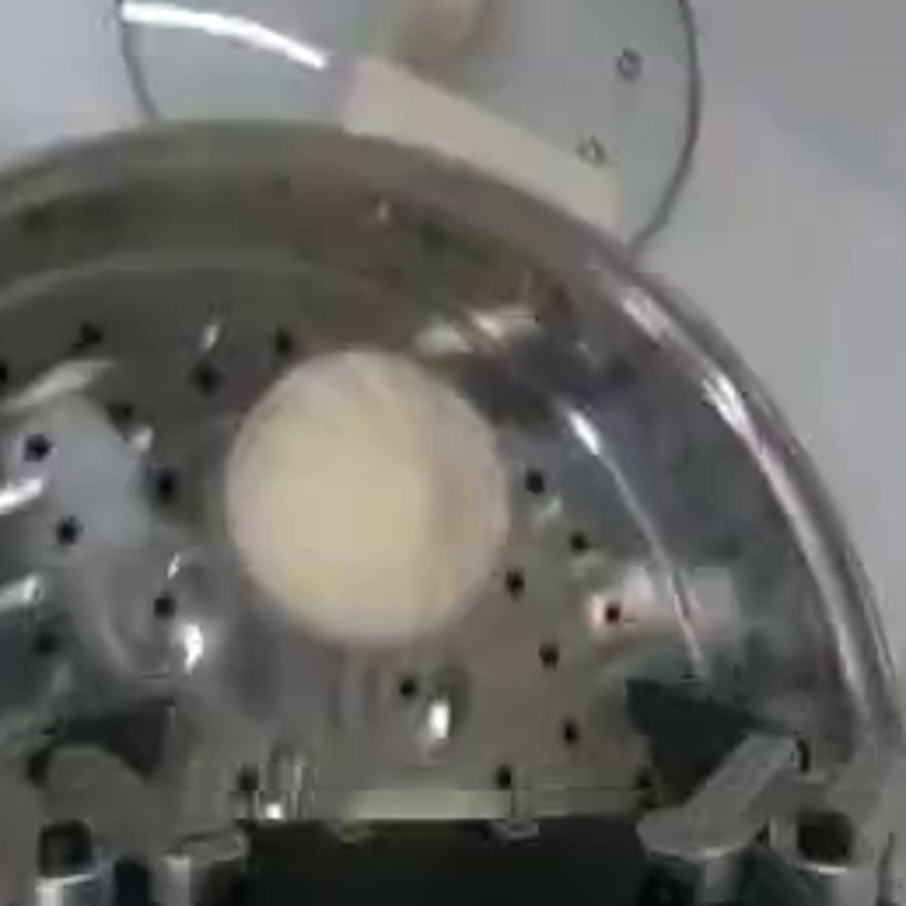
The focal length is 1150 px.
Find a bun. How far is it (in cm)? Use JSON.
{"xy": [362, 491], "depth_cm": 26.9}
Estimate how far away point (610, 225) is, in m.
0.30
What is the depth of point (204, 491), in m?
0.30
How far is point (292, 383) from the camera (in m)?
0.28
